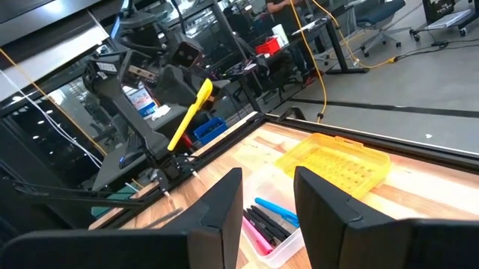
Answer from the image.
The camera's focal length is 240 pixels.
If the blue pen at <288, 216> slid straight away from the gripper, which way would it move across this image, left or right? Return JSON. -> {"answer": "right"}
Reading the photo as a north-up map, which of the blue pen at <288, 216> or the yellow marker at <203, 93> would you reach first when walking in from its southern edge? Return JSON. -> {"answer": "the blue pen"}
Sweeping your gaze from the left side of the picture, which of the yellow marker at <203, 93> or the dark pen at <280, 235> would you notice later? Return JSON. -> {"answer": "the dark pen"}
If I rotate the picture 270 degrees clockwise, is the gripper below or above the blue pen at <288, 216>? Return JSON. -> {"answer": "below"}
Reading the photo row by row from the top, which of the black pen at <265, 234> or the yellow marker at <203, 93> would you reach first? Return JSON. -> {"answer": "the yellow marker"}
